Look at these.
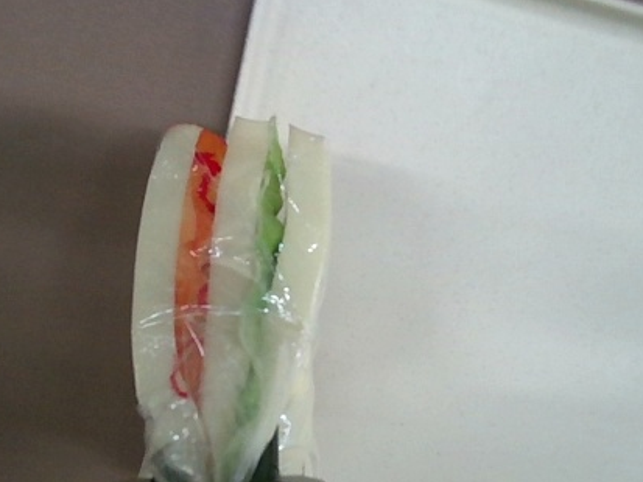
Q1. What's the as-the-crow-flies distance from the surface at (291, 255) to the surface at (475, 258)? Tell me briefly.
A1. About 128mm.

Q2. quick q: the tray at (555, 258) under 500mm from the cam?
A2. yes

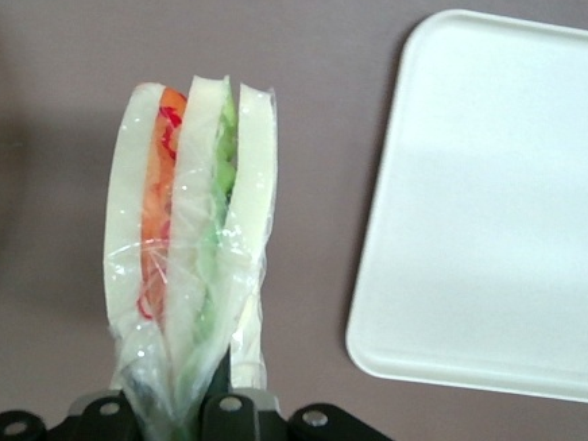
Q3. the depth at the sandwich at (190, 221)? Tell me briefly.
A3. Its depth is about 131mm.

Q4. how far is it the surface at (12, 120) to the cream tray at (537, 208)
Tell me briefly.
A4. It's about 373mm.

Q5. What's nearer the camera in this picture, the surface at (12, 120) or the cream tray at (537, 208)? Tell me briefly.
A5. Closer: the surface at (12, 120)

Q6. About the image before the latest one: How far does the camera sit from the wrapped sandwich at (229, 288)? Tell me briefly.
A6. Approximately 131mm.

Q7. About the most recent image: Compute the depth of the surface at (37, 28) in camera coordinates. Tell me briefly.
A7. Around 323mm.

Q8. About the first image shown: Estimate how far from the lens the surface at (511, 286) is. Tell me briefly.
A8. Maybe 249mm.

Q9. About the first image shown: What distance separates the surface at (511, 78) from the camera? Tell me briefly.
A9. 231mm.

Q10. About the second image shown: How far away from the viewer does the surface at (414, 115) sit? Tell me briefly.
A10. Approximately 362mm.

